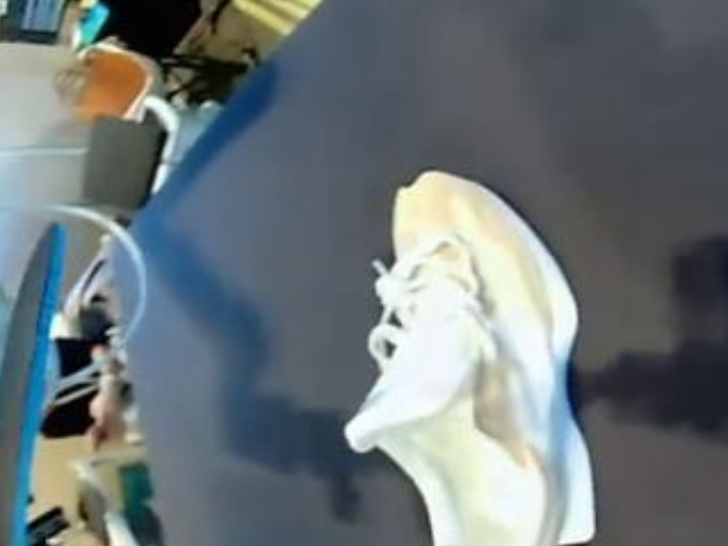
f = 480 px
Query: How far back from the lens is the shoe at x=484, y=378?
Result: 10.0 inches.
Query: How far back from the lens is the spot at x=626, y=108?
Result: 11.1 inches.
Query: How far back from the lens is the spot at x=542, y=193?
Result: 13.1 inches.
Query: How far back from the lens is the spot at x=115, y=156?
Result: 56.5 inches.
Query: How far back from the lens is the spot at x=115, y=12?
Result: 76.0 inches.
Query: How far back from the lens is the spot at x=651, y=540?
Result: 10.0 inches.
